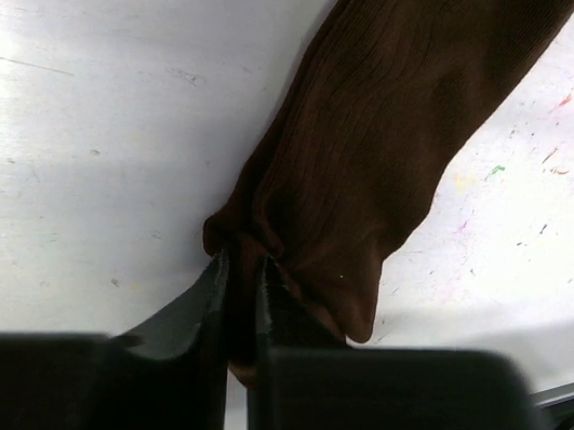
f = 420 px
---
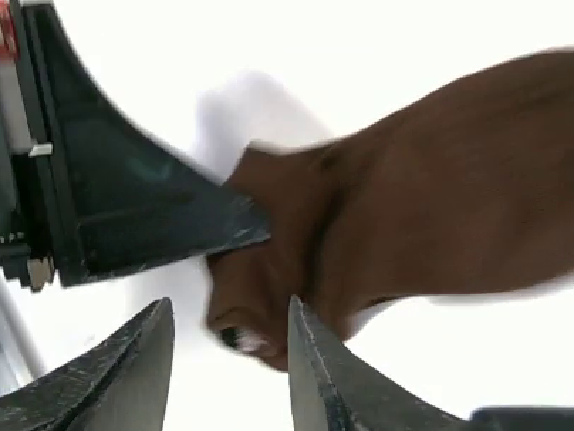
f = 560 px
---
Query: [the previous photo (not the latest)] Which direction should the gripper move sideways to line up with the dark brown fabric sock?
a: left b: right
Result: b: right
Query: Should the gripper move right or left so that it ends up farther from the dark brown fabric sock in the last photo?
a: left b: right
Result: a: left
